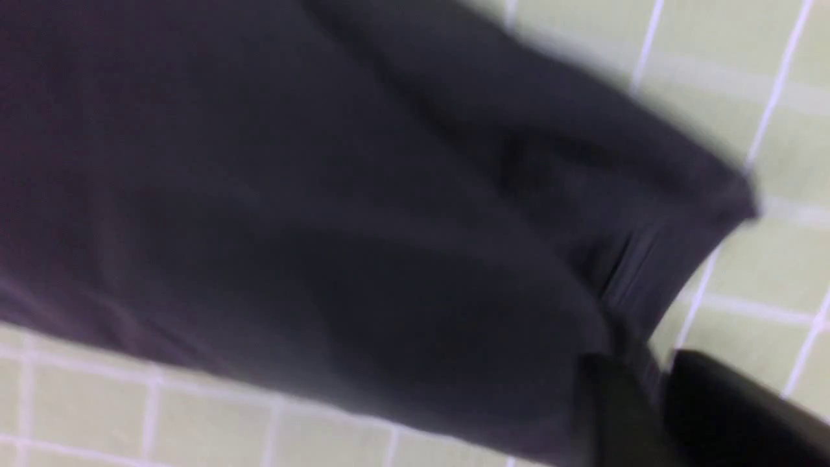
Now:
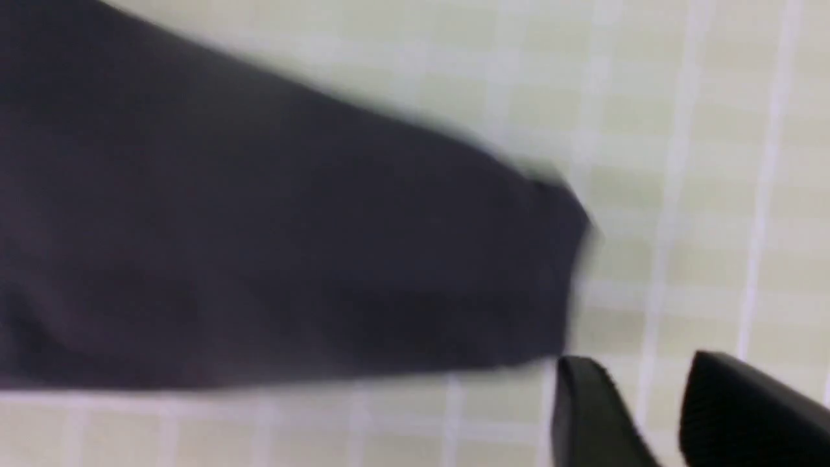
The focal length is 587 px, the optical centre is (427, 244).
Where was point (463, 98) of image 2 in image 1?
out of view
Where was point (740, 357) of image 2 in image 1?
out of view
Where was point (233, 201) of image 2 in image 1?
out of view
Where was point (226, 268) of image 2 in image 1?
[226, 74]
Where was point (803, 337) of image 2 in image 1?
out of view
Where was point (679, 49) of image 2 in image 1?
out of view
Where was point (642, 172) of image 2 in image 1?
out of view
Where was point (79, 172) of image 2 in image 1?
out of view
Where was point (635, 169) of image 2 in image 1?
out of view
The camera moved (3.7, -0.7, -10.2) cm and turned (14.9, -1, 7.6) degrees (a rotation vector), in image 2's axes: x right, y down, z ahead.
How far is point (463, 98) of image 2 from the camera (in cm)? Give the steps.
Same point in image 1: out of view, so can't triangulate
Depth by eye ≈ 28.6 cm
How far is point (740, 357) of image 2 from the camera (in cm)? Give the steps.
Same point in image 1: out of view, so can't triangulate
Depth by eye ≈ 29.1 cm
